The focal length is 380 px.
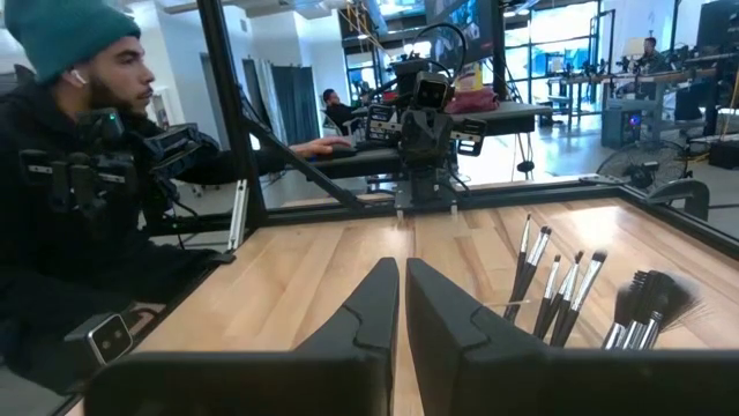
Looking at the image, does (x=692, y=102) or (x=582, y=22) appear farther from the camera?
(x=582, y=22)

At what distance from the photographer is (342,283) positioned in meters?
0.527

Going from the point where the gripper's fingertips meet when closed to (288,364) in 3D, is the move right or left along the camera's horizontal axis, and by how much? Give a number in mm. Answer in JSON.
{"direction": "left", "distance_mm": 18}

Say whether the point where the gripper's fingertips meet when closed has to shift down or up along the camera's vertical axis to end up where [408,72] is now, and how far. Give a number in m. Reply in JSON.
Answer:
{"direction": "up", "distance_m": 0.245}

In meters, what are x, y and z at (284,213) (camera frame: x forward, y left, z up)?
(0.834, 0.181, -0.006)

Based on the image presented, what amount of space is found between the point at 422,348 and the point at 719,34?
520.0cm

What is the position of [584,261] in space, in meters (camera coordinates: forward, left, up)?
(0.500, -0.294, -0.069)

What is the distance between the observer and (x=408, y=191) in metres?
0.828

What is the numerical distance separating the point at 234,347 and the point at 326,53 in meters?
4.859

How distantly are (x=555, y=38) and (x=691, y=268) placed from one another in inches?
193.21

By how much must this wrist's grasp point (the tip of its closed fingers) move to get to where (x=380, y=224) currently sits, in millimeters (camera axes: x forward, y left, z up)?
(619, -17, -9)

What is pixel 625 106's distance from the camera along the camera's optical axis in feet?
13.346

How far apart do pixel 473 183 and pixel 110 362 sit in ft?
2.454

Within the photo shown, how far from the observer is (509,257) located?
0.538 m

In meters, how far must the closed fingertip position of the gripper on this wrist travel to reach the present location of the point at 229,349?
0.375

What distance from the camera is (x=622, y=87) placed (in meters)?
4.243

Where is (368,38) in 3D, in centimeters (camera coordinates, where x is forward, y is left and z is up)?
(448.5, -3.5, 206.2)

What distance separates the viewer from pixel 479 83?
118.2cm

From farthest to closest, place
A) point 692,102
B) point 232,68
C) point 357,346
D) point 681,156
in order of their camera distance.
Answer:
point 692,102 → point 681,156 → point 232,68 → point 357,346

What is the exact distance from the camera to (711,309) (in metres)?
0.376

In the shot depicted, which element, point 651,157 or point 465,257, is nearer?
point 465,257

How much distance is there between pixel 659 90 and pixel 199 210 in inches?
191.84

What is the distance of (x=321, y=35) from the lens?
4.698m

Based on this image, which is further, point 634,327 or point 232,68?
point 232,68

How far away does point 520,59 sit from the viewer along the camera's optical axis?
4558 millimetres

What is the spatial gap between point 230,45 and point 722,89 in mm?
4849

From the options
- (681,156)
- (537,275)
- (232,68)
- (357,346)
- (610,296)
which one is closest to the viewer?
(357,346)
